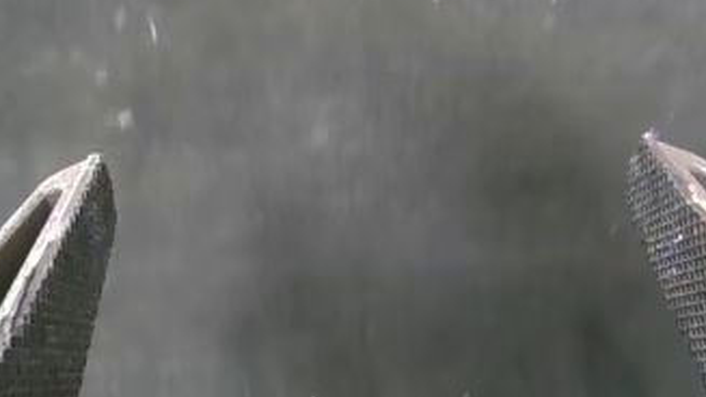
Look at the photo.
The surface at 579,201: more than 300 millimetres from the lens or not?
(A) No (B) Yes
A
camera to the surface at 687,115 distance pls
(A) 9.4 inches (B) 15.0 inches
A
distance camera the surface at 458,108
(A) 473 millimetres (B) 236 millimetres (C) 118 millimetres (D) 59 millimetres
B
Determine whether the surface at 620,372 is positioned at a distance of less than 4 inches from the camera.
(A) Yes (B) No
B
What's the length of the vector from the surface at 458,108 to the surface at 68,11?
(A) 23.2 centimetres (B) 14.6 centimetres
B
